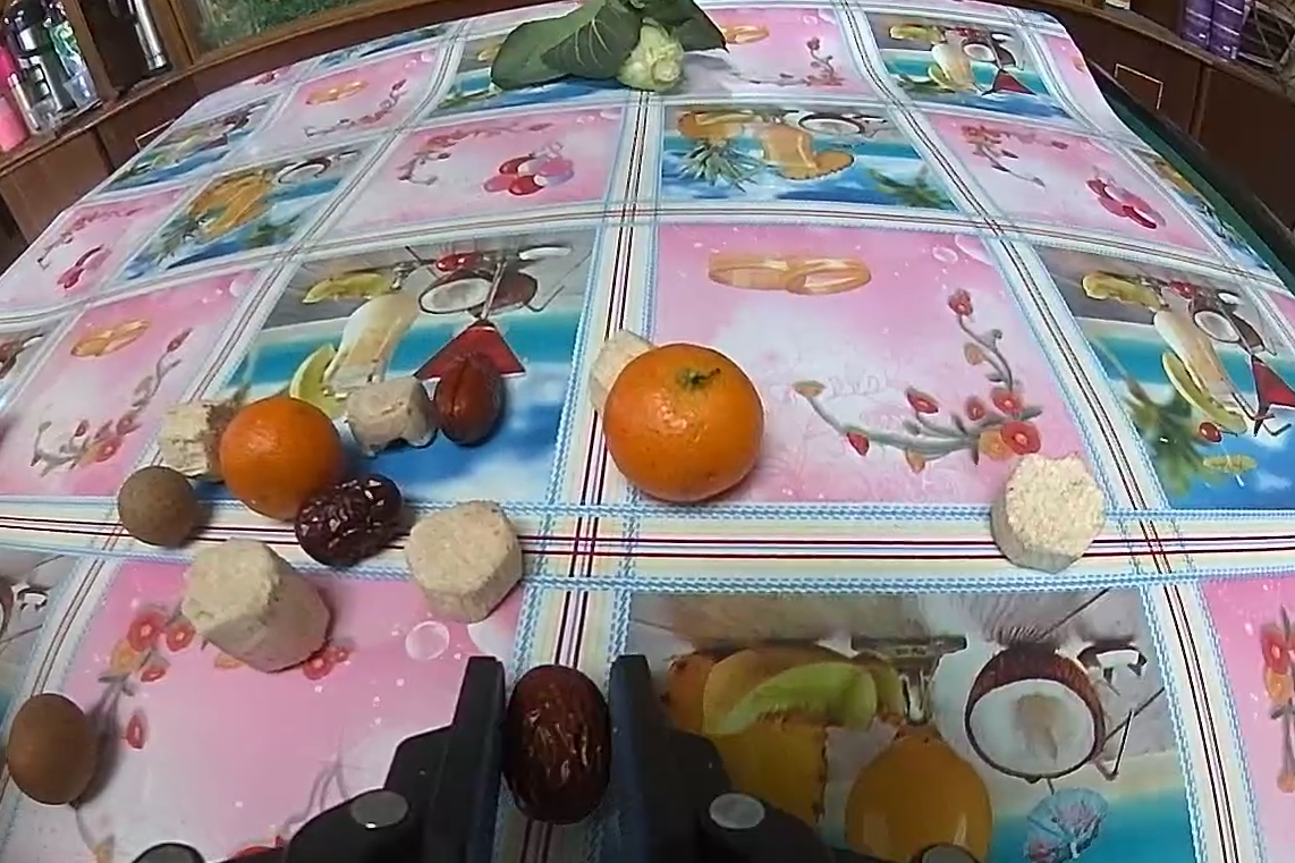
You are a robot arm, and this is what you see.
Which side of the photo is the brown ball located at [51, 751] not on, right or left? right
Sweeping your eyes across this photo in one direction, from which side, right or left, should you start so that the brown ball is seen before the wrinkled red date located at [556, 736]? left
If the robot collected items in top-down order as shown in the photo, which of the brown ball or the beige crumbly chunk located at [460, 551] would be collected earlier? the beige crumbly chunk
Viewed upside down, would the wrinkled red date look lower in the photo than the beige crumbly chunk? no
